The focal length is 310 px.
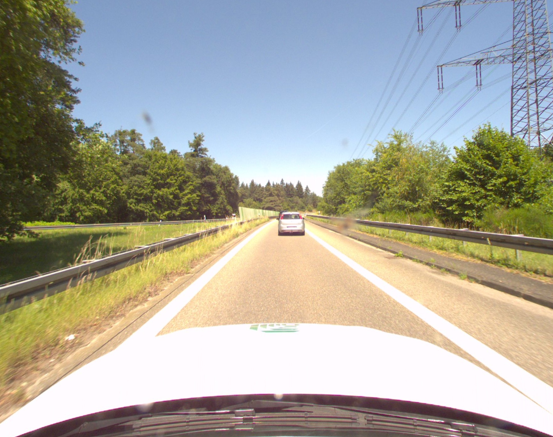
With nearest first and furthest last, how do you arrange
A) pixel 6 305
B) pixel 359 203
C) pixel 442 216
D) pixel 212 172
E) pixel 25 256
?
pixel 6 305, pixel 25 256, pixel 442 216, pixel 359 203, pixel 212 172

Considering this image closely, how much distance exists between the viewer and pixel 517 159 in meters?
18.1

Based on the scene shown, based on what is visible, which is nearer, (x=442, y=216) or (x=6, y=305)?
(x=6, y=305)

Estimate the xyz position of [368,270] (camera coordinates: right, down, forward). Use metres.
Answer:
(2.36, 1.30, 7.94)

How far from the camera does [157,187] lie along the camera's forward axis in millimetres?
61328

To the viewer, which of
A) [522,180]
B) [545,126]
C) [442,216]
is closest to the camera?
[522,180]

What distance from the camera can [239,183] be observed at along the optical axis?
73.5m

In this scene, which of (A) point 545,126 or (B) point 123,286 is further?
(A) point 545,126

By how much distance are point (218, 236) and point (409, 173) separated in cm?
1883

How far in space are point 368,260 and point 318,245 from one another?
441 cm

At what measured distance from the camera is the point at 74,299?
13.9 ft

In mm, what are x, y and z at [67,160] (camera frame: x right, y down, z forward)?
(-8136, -2231, 11683)

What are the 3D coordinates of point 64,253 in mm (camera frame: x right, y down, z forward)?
(-10996, 1785, 15656)

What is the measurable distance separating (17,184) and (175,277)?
7.04 m

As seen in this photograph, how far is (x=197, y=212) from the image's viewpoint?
70.3m

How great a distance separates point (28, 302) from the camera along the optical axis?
3.61 m

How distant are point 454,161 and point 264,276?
738 inches

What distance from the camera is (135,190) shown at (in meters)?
57.9

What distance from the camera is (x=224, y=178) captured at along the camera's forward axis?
72.8 metres

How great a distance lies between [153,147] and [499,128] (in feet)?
223

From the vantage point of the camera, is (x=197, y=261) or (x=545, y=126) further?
(x=545, y=126)

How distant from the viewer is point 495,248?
8.36 metres

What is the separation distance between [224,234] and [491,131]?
17.7 m
